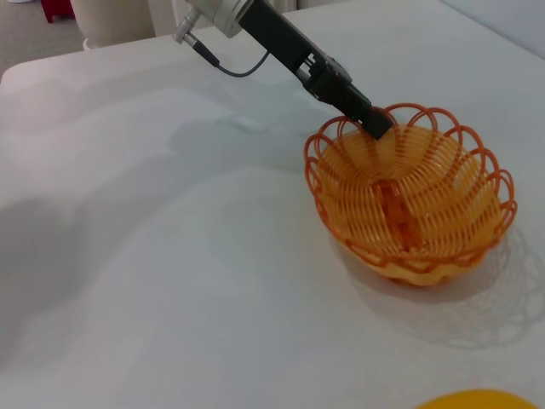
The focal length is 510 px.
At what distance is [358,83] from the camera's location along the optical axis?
0.55 metres

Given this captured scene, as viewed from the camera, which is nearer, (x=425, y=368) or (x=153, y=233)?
(x=425, y=368)

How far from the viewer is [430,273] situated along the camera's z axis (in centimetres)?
29.9

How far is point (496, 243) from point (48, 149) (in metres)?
0.41

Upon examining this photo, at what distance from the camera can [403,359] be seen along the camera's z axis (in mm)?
288

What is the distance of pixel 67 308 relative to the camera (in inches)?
13.36

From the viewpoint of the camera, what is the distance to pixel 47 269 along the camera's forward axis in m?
0.37

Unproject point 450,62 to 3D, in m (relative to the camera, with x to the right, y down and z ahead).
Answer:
(0.188, -0.156, 0.566)

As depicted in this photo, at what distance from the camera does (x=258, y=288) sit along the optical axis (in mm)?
337

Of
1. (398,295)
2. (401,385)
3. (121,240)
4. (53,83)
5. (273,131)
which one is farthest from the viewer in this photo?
(53,83)

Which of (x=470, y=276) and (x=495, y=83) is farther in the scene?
(x=495, y=83)

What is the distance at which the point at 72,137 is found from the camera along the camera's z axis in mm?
511

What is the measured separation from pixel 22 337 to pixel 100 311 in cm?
4.8

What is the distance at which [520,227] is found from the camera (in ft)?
1.19

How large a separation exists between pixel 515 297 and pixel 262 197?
0.635 feet

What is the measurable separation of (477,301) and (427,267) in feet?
0.15

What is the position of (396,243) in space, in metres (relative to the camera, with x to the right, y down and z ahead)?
(0.080, 0.025, 0.350)

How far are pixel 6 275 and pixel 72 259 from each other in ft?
0.15

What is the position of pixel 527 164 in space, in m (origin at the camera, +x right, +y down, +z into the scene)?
(0.199, -0.033, 0.416)

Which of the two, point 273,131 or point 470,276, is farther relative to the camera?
point 273,131

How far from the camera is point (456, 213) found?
1.178ft

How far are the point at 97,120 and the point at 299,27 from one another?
301 millimetres

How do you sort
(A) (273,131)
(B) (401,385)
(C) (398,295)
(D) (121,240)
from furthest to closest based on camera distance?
(A) (273,131) > (D) (121,240) > (C) (398,295) > (B) (401,385)
